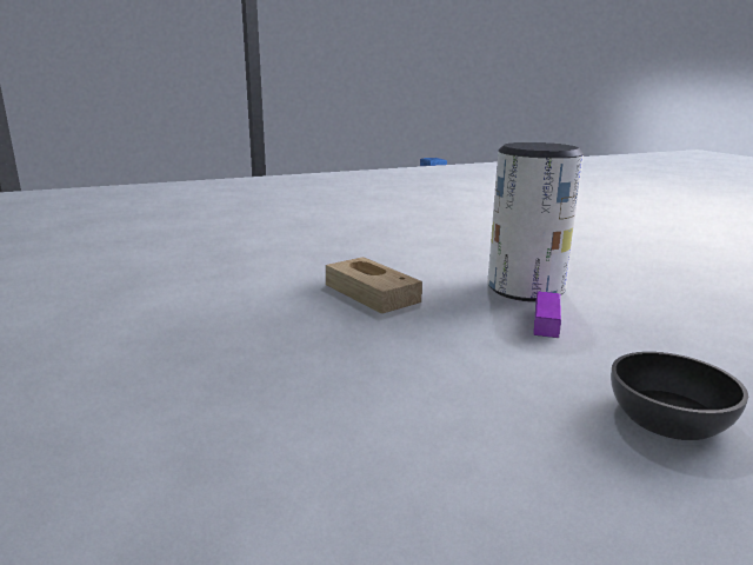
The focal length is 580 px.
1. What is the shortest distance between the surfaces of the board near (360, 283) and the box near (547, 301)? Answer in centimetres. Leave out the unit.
8.9
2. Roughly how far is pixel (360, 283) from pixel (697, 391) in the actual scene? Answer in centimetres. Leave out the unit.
24.5
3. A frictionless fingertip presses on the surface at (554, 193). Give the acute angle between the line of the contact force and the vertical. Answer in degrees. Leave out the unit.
90
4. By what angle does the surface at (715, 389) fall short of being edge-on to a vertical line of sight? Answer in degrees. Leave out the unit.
20
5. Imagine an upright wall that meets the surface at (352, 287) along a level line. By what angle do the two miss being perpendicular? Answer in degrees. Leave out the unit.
90
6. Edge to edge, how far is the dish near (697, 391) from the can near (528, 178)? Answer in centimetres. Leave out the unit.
13.4
